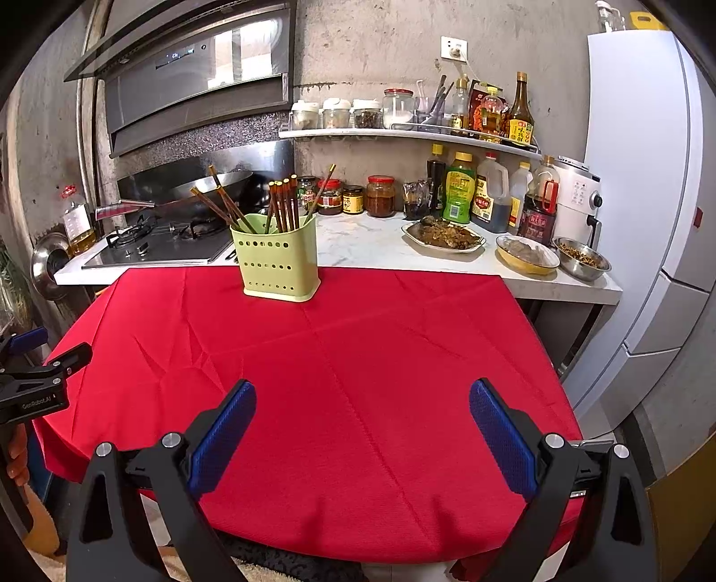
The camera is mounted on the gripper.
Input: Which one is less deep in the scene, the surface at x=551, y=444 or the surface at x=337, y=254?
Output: surface at x=551, y=444
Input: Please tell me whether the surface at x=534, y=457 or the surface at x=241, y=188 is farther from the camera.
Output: surface at x=241, y=188
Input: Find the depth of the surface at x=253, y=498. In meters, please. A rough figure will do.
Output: 0.21
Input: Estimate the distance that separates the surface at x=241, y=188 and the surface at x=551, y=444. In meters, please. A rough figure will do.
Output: 0.85
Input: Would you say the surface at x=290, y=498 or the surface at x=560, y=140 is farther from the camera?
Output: surface at x=560, y=140
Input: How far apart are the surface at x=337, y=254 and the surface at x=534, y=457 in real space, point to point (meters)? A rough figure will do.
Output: 0.62
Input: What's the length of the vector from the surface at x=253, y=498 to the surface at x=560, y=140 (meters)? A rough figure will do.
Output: 1.26
